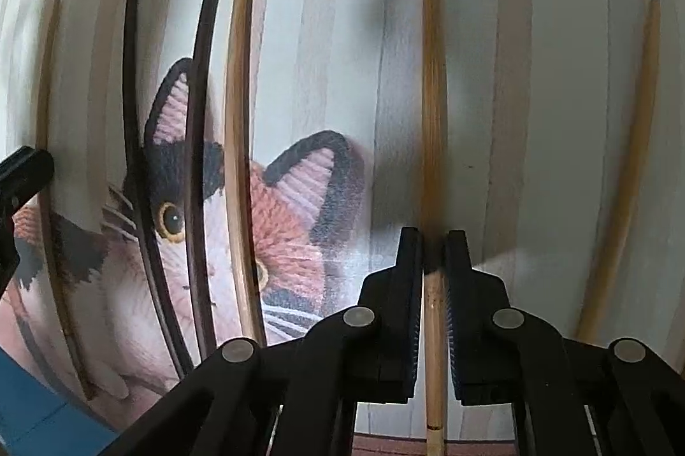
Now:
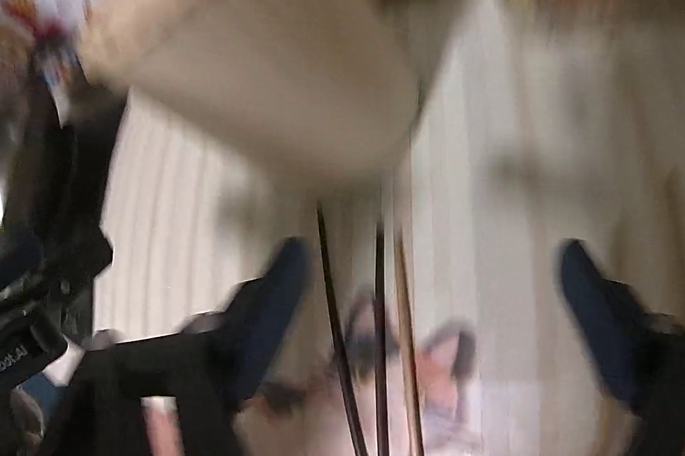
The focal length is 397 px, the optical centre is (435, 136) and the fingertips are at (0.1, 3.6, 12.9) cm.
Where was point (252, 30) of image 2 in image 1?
out of view
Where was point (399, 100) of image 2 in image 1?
out of view
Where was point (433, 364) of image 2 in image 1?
[282, 209]
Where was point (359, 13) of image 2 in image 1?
out of view
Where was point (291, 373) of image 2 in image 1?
[83, 219]
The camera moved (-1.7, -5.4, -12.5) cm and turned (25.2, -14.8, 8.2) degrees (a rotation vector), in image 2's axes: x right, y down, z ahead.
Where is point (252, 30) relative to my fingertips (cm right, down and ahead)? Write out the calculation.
Same point in image 1: out of view, so can't triangulate
Depth by eye: about 16.0 cm
Right of the camera: about -8.2 cm
Down from the camera: about -4.8 cm
From the fingertips = (right, down, depth) - fingertips = (-8.2, -4.8, 16.0) - (0.1, 3.6, 12.9) = (-8.3, -8.4, 3.1) cm
If I closed now, would that point be between the fingertips? no
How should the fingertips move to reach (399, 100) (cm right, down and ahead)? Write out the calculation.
Same point in image 1: out of view, so can't triangulate
Depth by eye: about 26.9 cm
Right of the camera = (x - centre x) * depth / focal length = (399 - 435) * 26.9 / 397 = -2.4 cm
Down from the camera = (y - centre y) * depth / focal length = (100 - 136) * 26.9 / 397 = -2.4 cm
From the fingertips = (right, down, depth) - fingertips = (-2.4, -2.4, 26.9) - (0.1, 3.6, 12.9) = (-2.5, -6.0, 14.0) cm
If I closed now, would that point be between the fingertips? no
